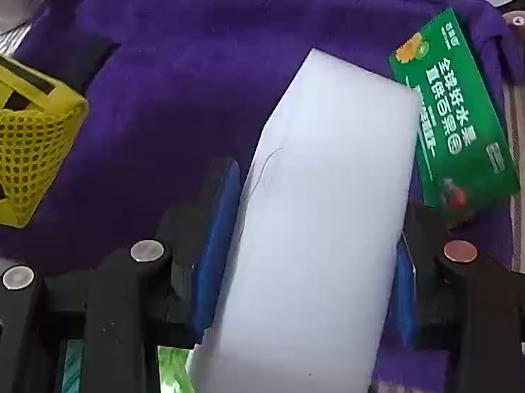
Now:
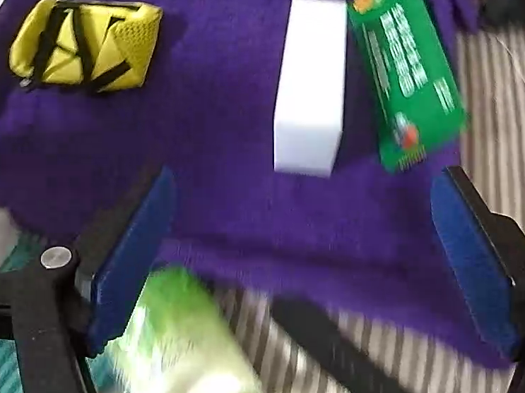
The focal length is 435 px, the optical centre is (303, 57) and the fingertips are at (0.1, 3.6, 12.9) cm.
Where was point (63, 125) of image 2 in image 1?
[89, 171]
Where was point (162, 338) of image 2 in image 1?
out of view
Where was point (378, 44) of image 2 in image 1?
[423, 97]
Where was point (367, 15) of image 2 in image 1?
[410, 66]
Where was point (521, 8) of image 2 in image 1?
out of view
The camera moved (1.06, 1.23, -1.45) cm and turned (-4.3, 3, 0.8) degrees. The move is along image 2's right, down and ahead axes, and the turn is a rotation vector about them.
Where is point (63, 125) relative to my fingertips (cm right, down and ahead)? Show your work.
In image 1: (89, 171)
Lens distortion: too large to triangulate
Depth ≈ 25.3 cm
Right of the camera ≈ -15.8 cm
Down from the camera ≈ 4.4 cm
Offset = (right, down, depth) − fingertips = (-15.8, 4.4, 25.3) − (0.1, 3.6, 12.9) = (-15.9, 0.8, 12.4) cm
Would the fingertips close on that exact spot? no
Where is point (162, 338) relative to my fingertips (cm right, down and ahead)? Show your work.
In image 1: out of view, so can't triangulate
Depth ≈ 14.8 cm
Right of the camera ≈ -5.9 cm
Down from the camera ≈ 11.8 cm
Offset = (right, down, depth) − fingertips = (-5.9, 11.8, 14.8) − (0.1, 3.6, 12.9) = (-6.0, 8.2, 1.9) cm
Would the fingertips close on that exact spot? no
